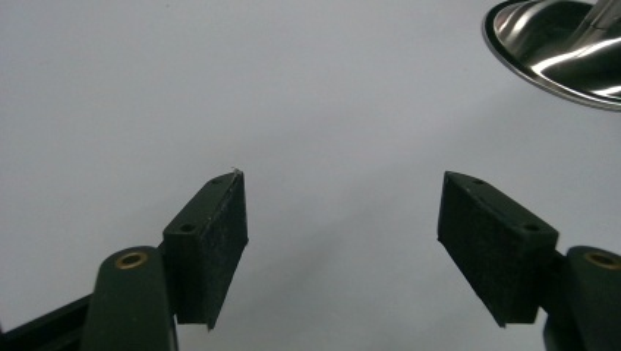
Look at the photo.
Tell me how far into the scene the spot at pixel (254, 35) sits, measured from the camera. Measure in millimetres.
240 mm
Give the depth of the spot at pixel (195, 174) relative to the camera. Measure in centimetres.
16.7 cm
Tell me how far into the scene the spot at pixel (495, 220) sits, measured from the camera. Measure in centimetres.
7.4 cm
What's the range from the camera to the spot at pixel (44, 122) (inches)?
7.3 in
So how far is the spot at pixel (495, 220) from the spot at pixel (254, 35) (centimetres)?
22.0 cm
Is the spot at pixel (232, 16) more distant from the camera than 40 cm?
no
